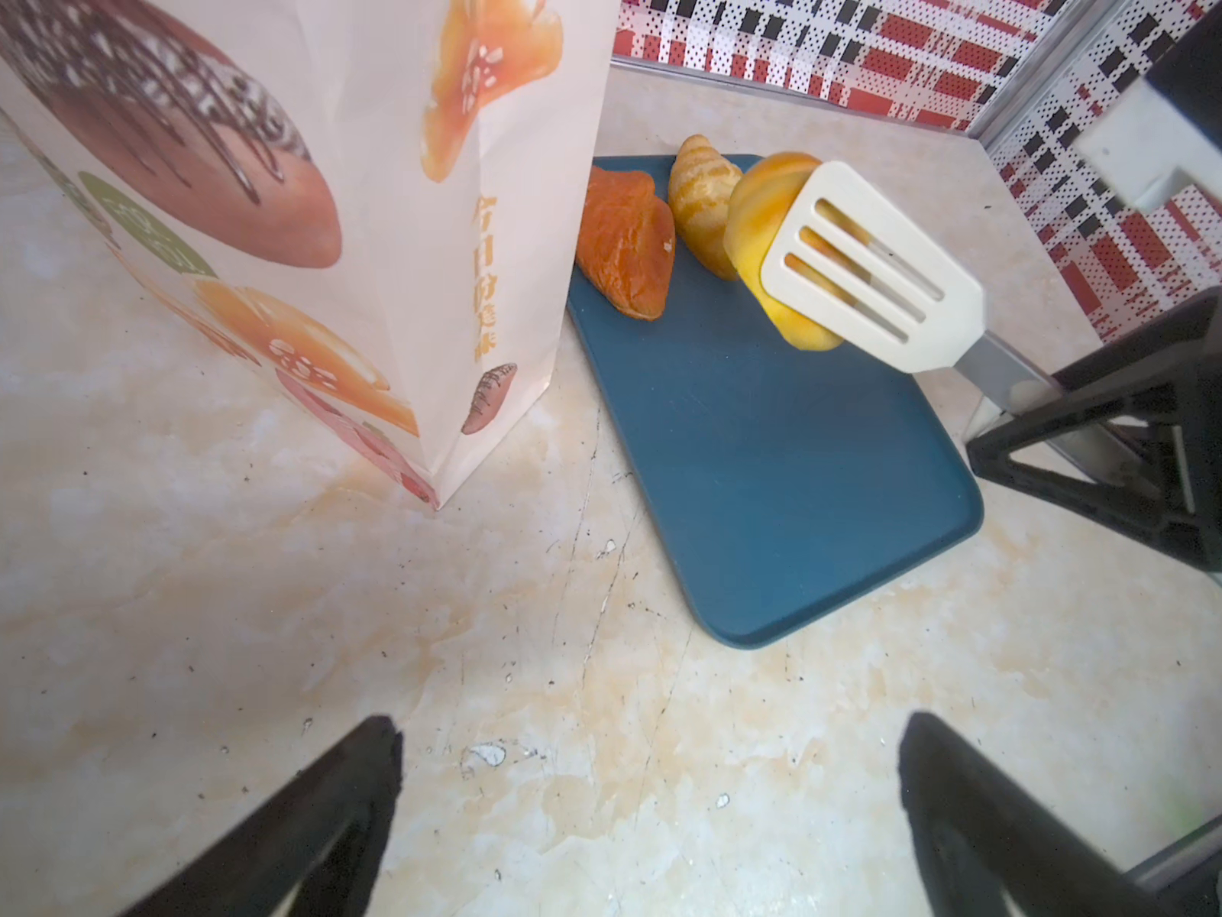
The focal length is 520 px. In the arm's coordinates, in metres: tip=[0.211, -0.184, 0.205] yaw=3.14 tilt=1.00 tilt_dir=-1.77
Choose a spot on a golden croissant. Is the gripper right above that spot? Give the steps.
Golden croissant: at (758, 222)
Where the gripper would land: (531, 755)
Error right in the image ≈ 0.055 m
Error up in the image ≈ 0.176 m
Image right, in the arm's axes = (cos(yaw), sin(yaw)) = (cos(3.14), sin(3.14)) = (-1.000, 0.002)
Image up, in the arm's axes = (-sin(yaw), cos(yaw)) = (-0.002, -1.000)
Move = error right × image right + error up × image up = 0.055 × (-1.000, 0.002) + 0.176 × (-0.002, -1.000) = (-0.055, -0.176) m
Goal = tip + move = (0.211, -0.184) + (-0.055, -0.176) = (0.156, -0.360) m
Distance to move = √((-0.055)² + (-0.176)²) = 0.184 m
Lined up (within 0.02 m)? 0.184 ≥ 0.02, so no
